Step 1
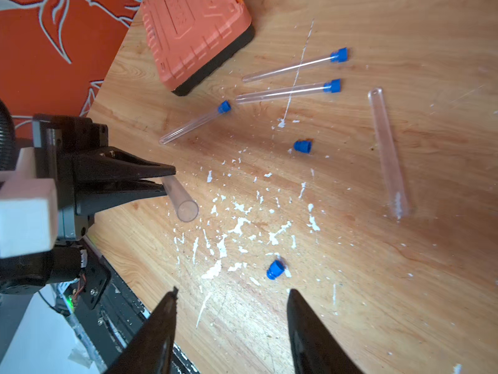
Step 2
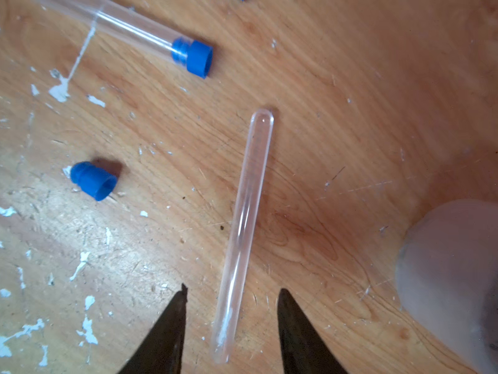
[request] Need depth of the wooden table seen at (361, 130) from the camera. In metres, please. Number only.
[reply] 0.143
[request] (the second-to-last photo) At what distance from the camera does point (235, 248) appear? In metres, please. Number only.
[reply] 0.304
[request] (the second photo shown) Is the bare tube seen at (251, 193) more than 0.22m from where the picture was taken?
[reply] no
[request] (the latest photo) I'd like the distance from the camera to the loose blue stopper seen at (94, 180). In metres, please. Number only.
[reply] 0.111
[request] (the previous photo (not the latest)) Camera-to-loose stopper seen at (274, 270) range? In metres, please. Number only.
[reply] 0.265
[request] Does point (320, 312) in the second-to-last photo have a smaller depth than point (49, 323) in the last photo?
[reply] no
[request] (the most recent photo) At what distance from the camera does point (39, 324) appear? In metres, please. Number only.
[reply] 0.129
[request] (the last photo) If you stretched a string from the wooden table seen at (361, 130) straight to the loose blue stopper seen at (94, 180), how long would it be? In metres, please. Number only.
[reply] 0.166
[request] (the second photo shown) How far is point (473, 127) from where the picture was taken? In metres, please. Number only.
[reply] 0.154
